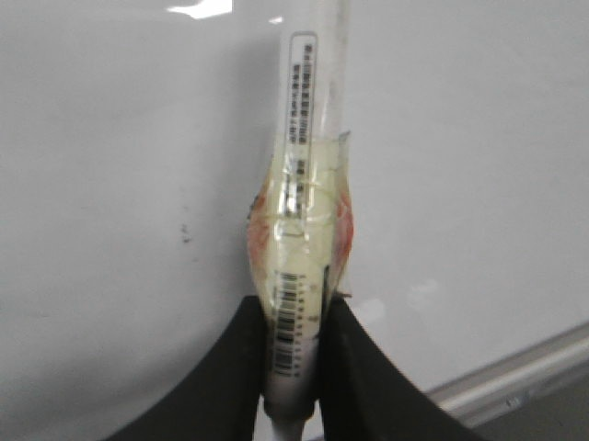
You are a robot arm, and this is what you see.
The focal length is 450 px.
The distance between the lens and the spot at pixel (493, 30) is 16.0 cm.
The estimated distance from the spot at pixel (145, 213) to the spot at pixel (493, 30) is 13.4 cm.
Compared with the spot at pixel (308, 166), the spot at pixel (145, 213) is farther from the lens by 4.8 cm.
